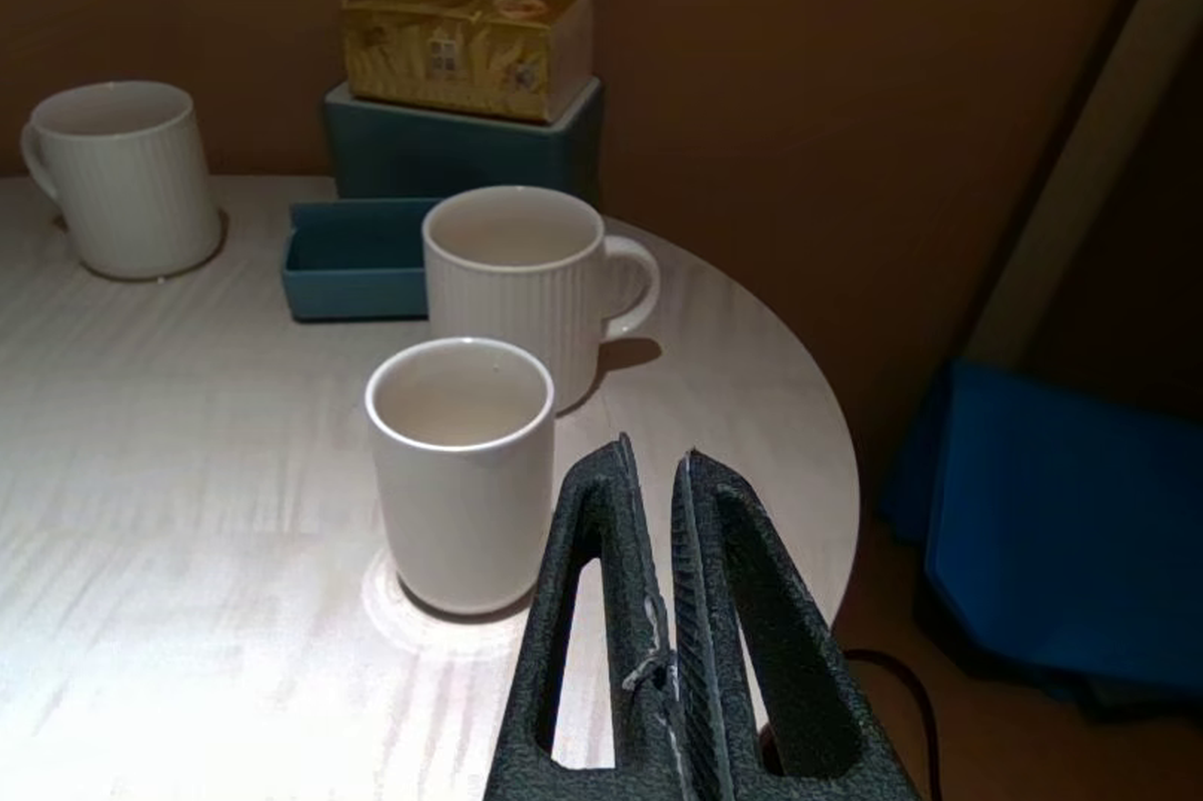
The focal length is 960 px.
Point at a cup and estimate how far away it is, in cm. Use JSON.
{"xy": [113, 143], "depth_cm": 55.2}
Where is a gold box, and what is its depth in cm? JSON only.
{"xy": [471, 43], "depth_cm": 56.2}
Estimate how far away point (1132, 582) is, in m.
0.701
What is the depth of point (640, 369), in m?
0.539
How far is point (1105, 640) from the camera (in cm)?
69.1
